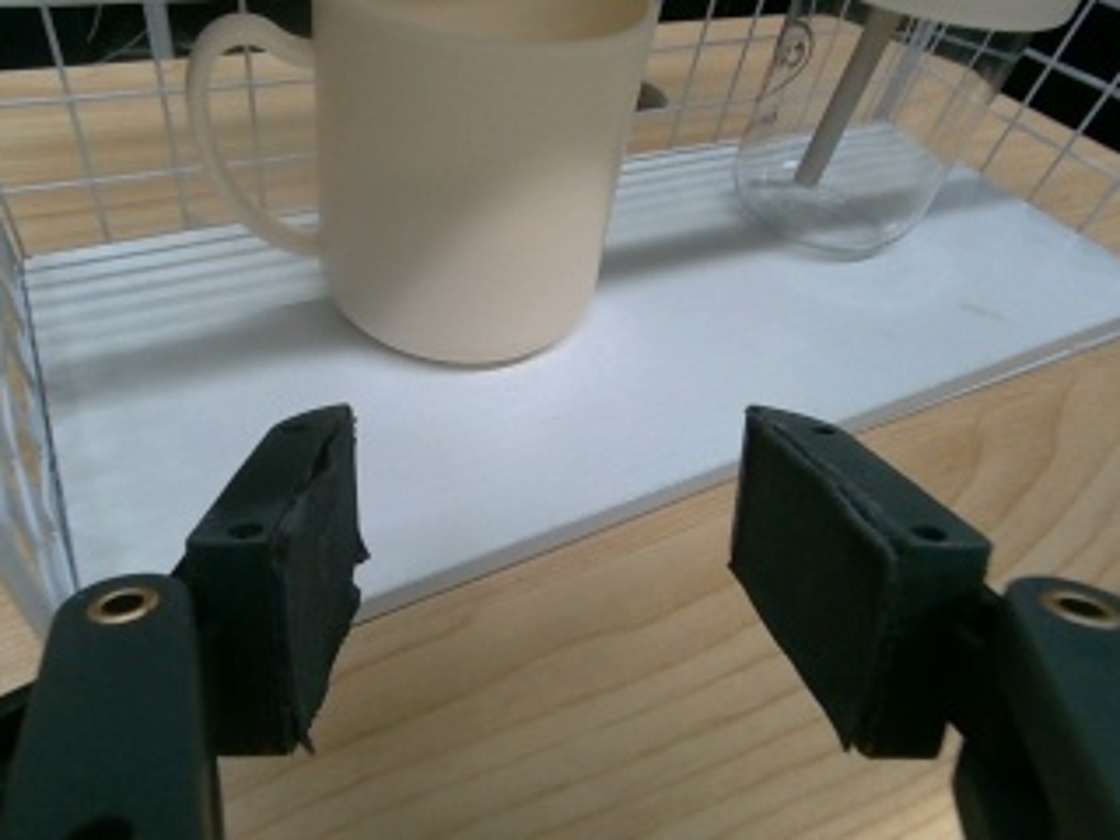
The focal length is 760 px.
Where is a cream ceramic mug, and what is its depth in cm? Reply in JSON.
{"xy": [474, 92], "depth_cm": 16.4}
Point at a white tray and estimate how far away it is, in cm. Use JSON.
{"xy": [197, 341], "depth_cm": 21.7}
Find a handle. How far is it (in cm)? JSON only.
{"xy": [218, 43], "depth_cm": 17.3}
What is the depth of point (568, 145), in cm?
17.8
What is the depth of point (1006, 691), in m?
0.061
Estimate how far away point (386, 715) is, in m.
0.166
